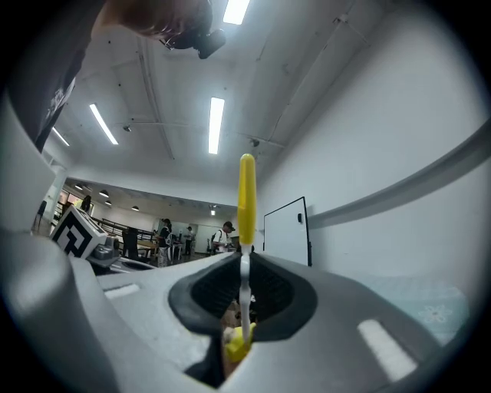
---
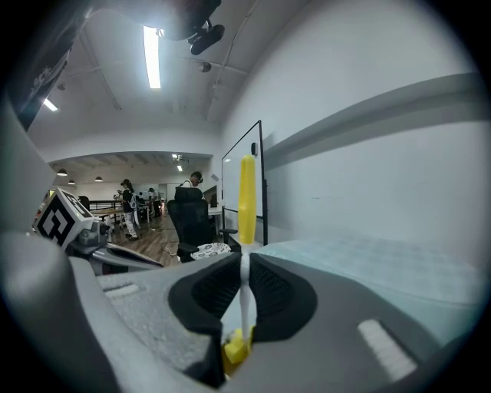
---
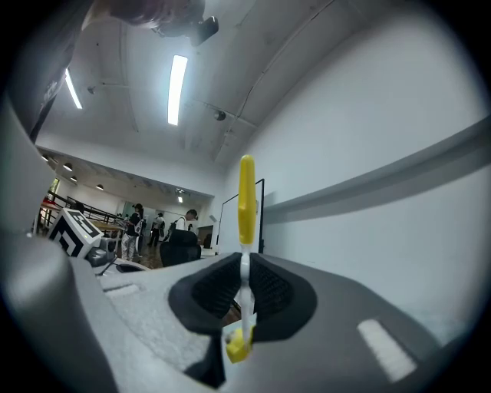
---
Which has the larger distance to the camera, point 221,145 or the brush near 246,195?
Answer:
point 221,145
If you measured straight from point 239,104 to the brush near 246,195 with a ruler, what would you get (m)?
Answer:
2.39 m
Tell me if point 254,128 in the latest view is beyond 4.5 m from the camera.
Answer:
no
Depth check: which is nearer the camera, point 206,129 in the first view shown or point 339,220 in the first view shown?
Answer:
point 339,220 in the first view shown
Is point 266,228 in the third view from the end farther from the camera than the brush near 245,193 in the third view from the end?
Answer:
yes
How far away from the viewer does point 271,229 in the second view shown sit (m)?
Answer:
1.36 m
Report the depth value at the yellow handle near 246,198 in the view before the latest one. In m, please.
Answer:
0.10 m
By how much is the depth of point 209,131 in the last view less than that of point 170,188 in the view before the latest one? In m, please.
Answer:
2.52 m
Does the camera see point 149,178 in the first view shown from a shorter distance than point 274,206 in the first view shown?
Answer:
no
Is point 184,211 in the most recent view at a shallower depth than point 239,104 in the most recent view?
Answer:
no
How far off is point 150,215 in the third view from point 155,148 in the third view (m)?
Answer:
3.56 m
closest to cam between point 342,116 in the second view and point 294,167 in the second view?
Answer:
point 342,116 in the second view
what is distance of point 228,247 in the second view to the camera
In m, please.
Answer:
1.22 m
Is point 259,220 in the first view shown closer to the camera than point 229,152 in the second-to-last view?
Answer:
no
